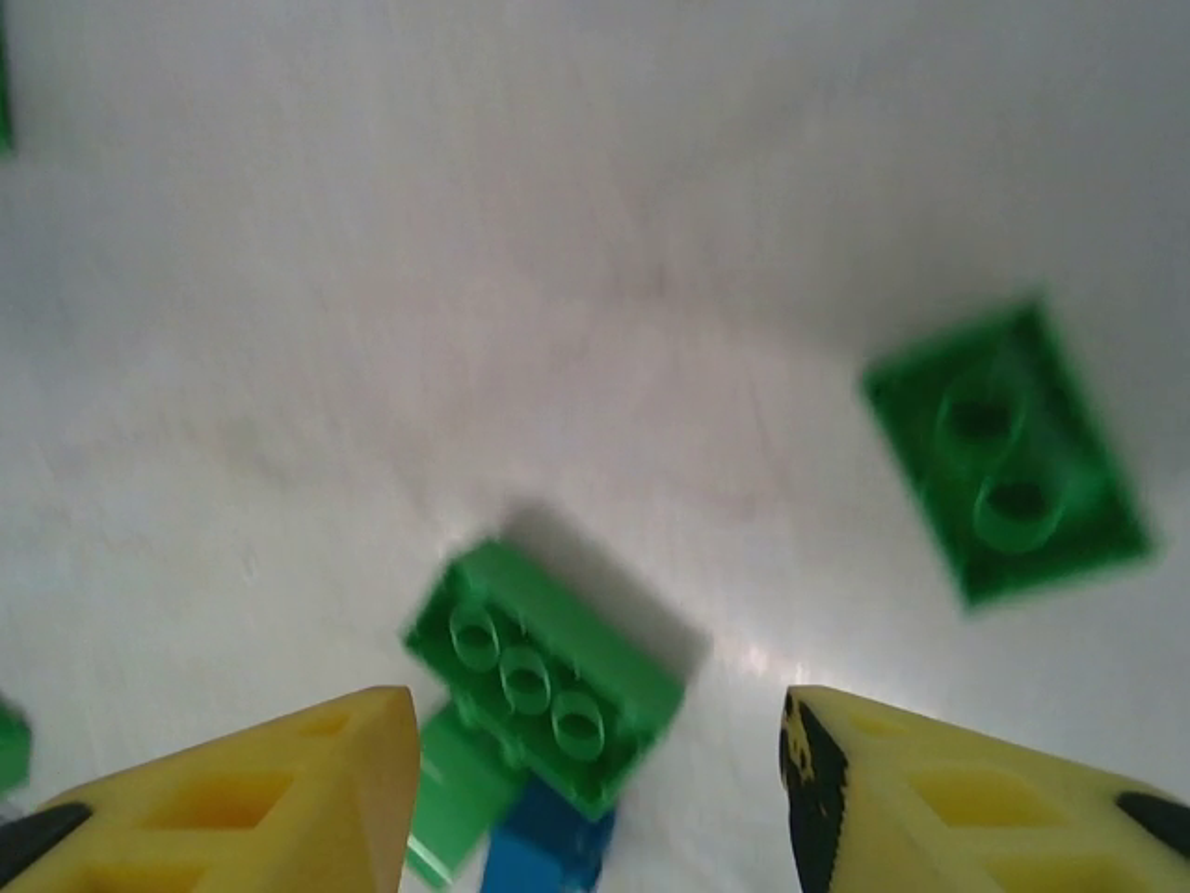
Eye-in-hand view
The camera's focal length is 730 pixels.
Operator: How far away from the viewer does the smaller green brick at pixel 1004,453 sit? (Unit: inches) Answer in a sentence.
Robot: The camera sees the smaller green brick at pixel 1004,453 at a depth of 4.9 inches.
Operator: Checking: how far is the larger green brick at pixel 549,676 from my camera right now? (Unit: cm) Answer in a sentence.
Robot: Relative to the camera, the larger green brick at pixel 549,676 sits at a depth of 17.0 centimetres.
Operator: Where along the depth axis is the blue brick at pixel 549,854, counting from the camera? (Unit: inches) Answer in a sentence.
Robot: Seen from the camera, the blue brick at pixel 549,854 lies at a depth of 6.8 inches.
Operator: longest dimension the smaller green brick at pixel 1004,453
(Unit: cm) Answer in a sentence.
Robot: The actual length of the smaller green brick at pixel 1004,453 is close to 4.7 centimetres.
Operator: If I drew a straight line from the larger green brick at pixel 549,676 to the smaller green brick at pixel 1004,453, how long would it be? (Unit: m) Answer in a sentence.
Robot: The segment joining the larger green brick at pixel 549,676 and the smaller green brick at pixel 1004,453 has a length of 0.106 metres.
